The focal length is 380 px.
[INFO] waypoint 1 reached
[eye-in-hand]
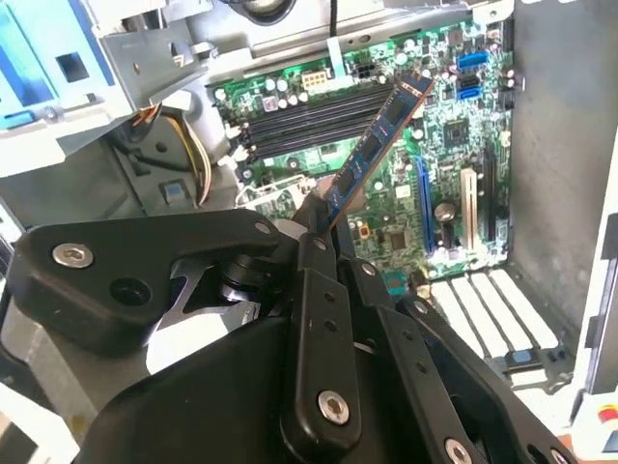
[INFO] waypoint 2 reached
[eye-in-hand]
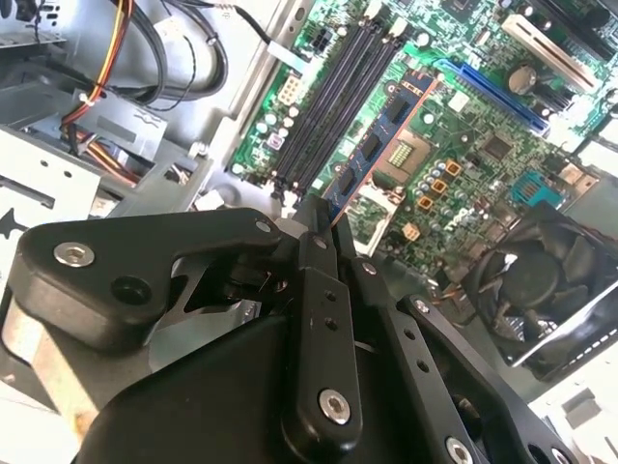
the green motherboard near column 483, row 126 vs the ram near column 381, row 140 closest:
the ram
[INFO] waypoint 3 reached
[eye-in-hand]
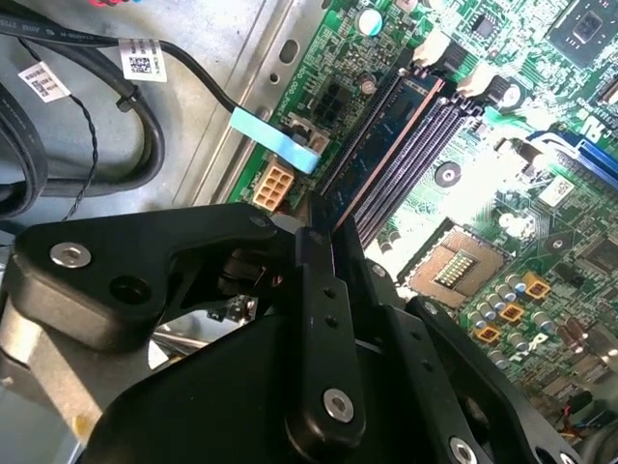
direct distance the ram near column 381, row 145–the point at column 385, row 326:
0.064 meters
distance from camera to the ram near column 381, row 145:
0.129 meters
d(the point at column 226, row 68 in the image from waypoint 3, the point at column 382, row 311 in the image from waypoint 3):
0.118 meters
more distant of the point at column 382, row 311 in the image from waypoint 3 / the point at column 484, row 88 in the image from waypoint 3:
the point at column 484, row 88 in the image from waypoint 3
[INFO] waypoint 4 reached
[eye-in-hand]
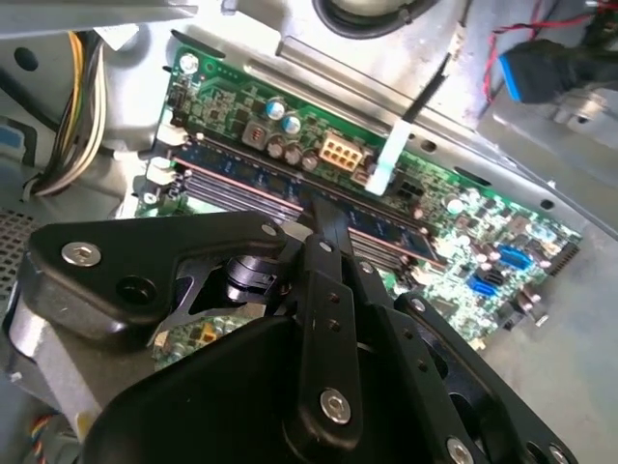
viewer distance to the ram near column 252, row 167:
0.176 meters
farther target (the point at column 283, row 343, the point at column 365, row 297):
the point at column 365, row 297
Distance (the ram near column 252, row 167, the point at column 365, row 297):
0.095 meters
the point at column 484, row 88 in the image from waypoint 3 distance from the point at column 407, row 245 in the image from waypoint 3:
0.079 meters
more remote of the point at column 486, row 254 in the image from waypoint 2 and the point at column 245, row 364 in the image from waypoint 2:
the point at column 486, row 254 in the image from waypoint 2
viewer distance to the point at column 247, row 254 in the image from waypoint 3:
0.106 meters
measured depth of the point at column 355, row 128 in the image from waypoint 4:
0.187 meters
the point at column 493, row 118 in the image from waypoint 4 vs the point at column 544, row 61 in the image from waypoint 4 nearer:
the point at column 544, row 61 in the image from waypoint 4
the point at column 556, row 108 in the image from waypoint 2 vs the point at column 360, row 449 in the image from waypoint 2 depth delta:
0.228 meters
